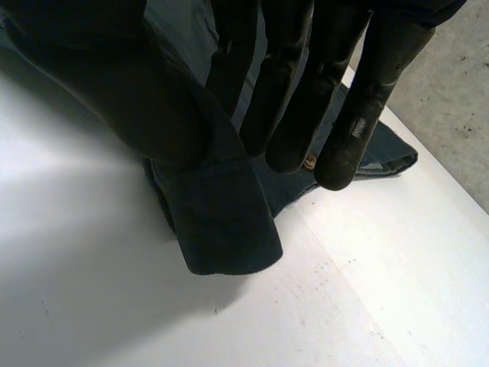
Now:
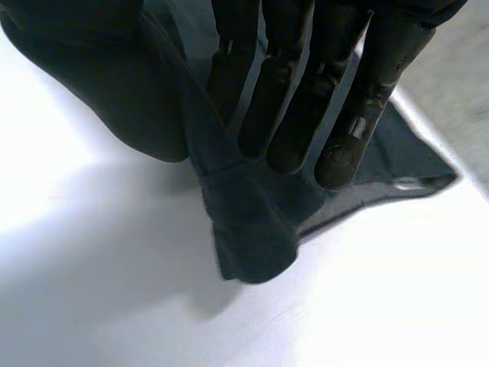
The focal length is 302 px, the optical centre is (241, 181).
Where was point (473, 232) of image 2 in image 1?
[473, 230]
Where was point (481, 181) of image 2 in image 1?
[472, 192]
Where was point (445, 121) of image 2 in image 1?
[435, 139]
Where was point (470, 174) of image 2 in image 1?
[461, 186]
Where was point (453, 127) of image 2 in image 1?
[443, 144]
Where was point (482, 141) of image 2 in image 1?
[469, 156]
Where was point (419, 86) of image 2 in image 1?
[410, 109]
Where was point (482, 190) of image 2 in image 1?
[473, 200]
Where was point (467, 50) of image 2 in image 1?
[450, 79]
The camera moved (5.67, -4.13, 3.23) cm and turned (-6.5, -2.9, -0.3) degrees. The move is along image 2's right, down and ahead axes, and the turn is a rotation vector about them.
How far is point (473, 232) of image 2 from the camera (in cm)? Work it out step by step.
In image 1: (473, 230)
Lens distortion: small
Without the rotation = (473, 230) rotated by (6.5, 2.9, 0.3) degrees = (495, 198)
Disparity in y = 198 - 232 = -34 px
Pixels from centre = 198 - 181 = 17 px
Depth = (focal length * move down - pixels from centre * move ahead) / disparity = (302 * (-4.13) - 17 * 3.23) / (-34) = (-1247.26 - 54.91) / (-34) = -1302.17 / (-34) = 38.3 cm
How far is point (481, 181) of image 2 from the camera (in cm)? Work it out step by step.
In image 1: (472, 192)
Lens distortion: small
Without the rotation = (472, 192) rotated by (6.5, 2.9, 0.3) degrees = (498, 159)
Disparity in y = 159 - 181 = -22 px
Pixels from centre = 159 - 181 = -22 px
Depth = (focal length * move down - pixels from centre * move ahead) / disparity = (302 * (-4.13) - (-22) * 3.23) / (-22) = (-1247.26 - (-71.06)) / (-22) = -1176.2 / (-22) = 53.5 cm
